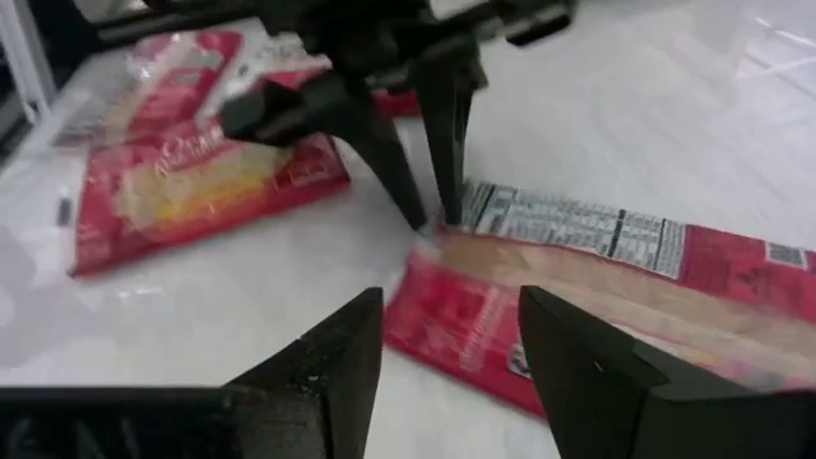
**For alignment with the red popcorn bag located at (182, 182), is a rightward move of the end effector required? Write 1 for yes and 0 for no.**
0

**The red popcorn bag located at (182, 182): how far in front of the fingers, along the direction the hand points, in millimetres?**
138 mm

